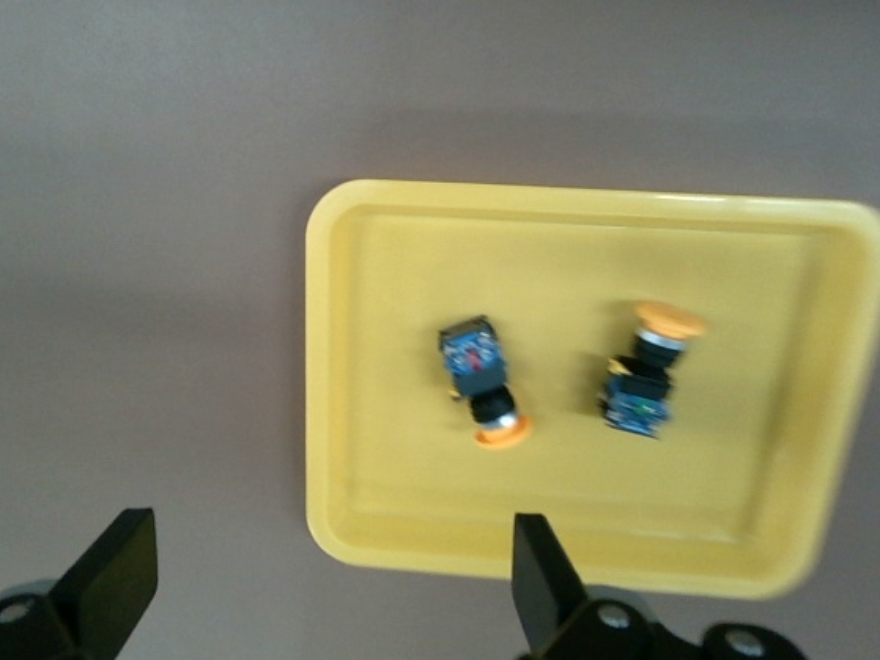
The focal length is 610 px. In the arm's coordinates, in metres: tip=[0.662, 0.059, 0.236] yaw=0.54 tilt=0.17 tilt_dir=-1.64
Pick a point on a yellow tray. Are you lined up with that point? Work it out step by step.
Yellow tray: pixel (713, 507)
Where the gripper would land: (396, 303)
Error right in the image ≈ 0.220 m
Error up in the image ≈ -0.143 m
Image right, in the arm's axes = (cos(yaw), sin(yaw)) = (cos(0.54), sin(0.54)) = (0.858, 0.514)
Image up, in the arm's axes = (-sin(yaw), cos(yaw)) = (-0.514, 0.858)
Move = error right · image right + error up · image up = 0.220 · (0.858, 0.514) + (-0.143) · (-0.514, 0.858) = (0.262, -0.010) m
New position = tip + move = (0.662, 0.059) + (0.262, -0.010) = (0.924, 0.049) m
Distance to move = √(0.262² + (-0.010)²) = 0.262 m
Lined up (within 0.02 m)? 0.262 ≥ 0.02, so no
